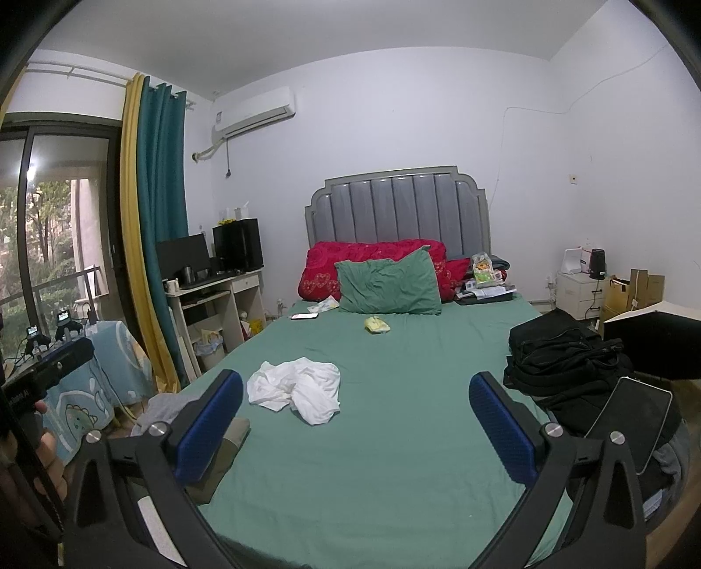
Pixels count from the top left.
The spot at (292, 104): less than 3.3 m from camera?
Yes.
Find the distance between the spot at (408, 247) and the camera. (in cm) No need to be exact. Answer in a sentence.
The estimated depth of the spot at (408, 247) from the camera is 184 cm.
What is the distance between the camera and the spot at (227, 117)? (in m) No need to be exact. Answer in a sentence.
In camera coordinates, the spot at (227, 117) has a depth of 2.10 m.
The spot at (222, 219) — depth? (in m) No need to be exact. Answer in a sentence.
From where the picture was taken, the spot at (222, 219) is about 2.29 m away.
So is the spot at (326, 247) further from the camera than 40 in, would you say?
Yes.
